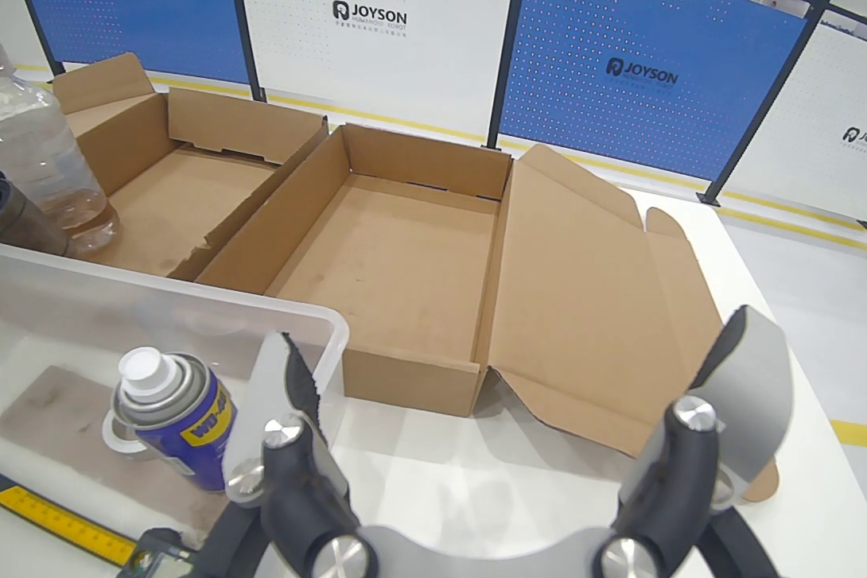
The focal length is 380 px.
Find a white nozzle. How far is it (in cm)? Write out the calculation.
Position in the image: (148, 372)
Edges: (145, 346), (156, 401)
Span in the image = √((156 - 145)² + (401 - 346)²) = 56 px
Actual span ≈ 2.6 cm
Depth = focal length × actual span / span in the image = 380 × 2.6 / 56 = 17.6 cm
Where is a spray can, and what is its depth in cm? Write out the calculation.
Position in the image: (169, 398)
Edges: (152, 447), (213, 373)
Span in the image = √((213 - 152)² + (447 - 373)²) = 96 px
Actual span ≈ 4.4 cm
Depth = focal length × actual span / span in the image = 380 × 4.4 / 96 = 17.4 cm
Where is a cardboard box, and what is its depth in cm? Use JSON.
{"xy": [456, 261], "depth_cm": 41.4}
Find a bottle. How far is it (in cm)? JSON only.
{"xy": [84, 209], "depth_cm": 31.8}
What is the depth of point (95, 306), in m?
0.239
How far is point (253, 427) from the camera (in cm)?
8.2
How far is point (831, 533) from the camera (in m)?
0.279
